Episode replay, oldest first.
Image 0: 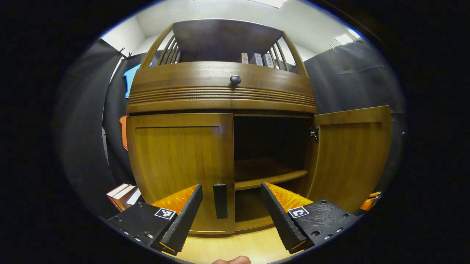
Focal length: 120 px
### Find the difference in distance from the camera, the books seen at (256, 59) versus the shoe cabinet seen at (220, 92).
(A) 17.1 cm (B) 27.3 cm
B

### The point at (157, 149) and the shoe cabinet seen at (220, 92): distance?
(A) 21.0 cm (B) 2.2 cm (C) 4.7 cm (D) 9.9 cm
A

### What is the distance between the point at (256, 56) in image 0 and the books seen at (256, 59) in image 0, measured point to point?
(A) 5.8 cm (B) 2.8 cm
B

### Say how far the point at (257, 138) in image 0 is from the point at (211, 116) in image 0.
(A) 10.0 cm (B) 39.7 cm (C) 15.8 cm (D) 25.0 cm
B

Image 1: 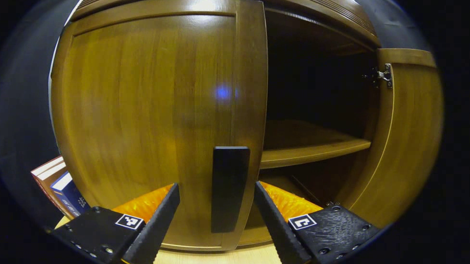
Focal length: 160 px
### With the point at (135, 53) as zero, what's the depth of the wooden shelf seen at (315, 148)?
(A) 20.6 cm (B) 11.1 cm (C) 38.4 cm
B

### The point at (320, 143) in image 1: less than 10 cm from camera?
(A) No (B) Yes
A

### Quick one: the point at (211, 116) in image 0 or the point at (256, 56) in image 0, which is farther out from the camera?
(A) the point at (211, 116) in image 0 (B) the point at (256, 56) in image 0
B

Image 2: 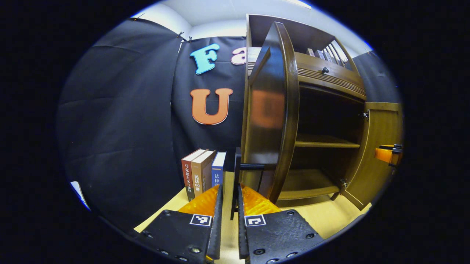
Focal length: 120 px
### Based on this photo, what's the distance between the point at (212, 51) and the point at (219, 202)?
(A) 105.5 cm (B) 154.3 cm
A

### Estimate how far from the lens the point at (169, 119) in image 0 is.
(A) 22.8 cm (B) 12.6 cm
A

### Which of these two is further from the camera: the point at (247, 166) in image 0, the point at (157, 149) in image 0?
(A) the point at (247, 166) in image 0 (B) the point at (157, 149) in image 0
A

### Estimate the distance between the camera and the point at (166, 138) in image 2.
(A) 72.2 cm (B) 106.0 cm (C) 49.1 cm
A

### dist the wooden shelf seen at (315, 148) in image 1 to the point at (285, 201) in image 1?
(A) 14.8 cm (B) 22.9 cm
A

